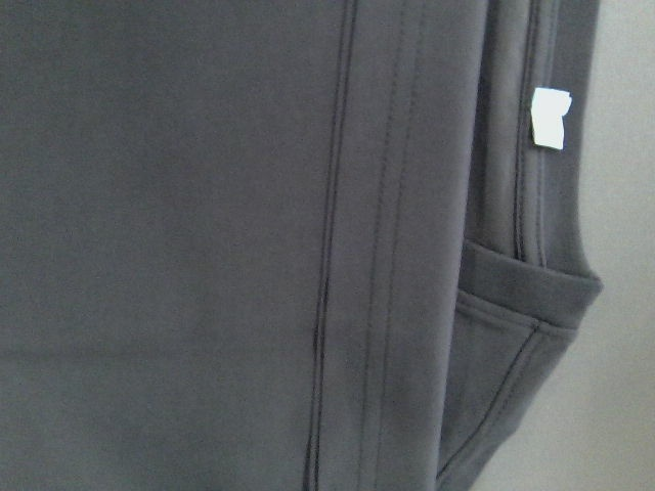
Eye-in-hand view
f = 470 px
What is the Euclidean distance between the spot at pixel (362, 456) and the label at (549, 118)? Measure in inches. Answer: about 5 in
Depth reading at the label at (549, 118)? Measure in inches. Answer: about 6 in
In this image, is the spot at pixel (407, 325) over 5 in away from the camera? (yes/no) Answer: yes
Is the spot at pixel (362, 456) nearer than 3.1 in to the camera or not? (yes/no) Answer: no
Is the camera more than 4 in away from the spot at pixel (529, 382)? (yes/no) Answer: yes
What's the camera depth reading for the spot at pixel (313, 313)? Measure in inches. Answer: about 6 in
